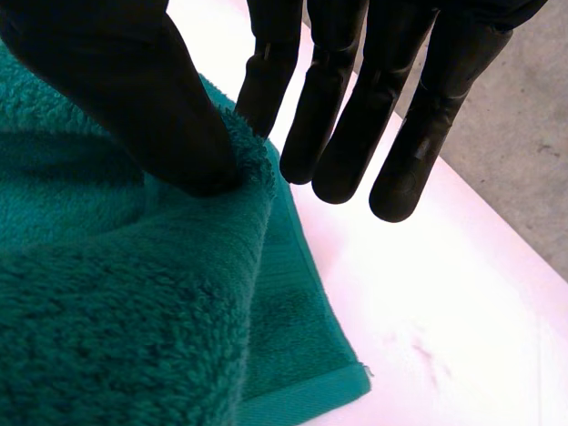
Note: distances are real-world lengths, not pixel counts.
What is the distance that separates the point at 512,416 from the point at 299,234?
0.209 meters

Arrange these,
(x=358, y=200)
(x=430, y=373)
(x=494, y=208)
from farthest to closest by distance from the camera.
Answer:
(x=494, y=208) > (x=358, y=200) > (x=430, y=373)

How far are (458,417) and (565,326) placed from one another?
29.2 centimetres

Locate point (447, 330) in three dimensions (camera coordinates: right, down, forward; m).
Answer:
(0.130, 0.094, 0.285)

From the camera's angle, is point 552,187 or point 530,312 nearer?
point 530,312

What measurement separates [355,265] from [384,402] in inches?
3.75

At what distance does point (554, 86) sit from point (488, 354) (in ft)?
1.242

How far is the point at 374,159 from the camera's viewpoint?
0.413 metres

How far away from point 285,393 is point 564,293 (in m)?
0.505

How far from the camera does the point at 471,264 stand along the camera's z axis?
0.384 m

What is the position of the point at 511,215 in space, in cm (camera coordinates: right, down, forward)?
(34.8, 0.4, 54.6)

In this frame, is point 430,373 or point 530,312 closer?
point 430,373

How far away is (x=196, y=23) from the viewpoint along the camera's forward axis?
0.375 m

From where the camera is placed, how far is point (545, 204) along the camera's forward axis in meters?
0.517

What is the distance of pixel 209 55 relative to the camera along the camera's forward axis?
0.349m

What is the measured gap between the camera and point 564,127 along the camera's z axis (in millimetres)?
475

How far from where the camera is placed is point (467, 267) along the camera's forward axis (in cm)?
37.5

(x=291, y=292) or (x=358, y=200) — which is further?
(x=358, y=200)

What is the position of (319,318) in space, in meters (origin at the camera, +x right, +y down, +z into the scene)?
(0.022, 0.064, 0.219)

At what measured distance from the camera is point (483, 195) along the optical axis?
0.558 metres

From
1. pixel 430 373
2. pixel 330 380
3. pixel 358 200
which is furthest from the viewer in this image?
pixel 358 200

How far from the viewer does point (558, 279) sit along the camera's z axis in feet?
1.706

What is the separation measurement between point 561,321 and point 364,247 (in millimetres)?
314
